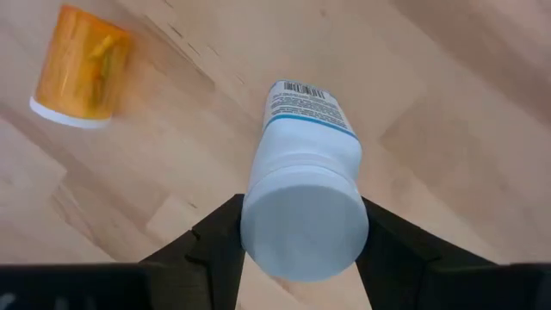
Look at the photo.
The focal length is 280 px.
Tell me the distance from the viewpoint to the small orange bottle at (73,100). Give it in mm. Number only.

174

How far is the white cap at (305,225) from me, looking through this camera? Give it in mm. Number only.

79

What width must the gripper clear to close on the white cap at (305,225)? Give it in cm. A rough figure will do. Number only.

4

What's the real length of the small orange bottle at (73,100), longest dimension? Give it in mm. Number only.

70

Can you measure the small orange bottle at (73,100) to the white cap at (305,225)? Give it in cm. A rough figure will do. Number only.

17

